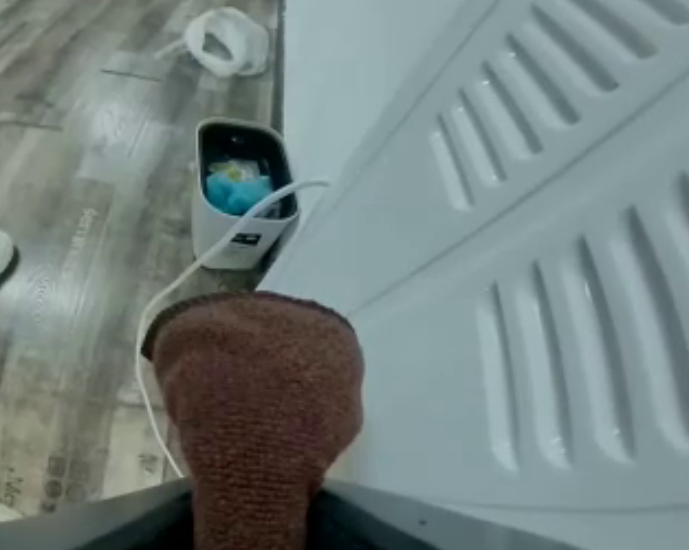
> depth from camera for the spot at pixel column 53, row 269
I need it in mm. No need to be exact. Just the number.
463
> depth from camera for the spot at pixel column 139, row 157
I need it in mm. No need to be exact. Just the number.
667
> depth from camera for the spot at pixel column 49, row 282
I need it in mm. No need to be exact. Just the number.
450
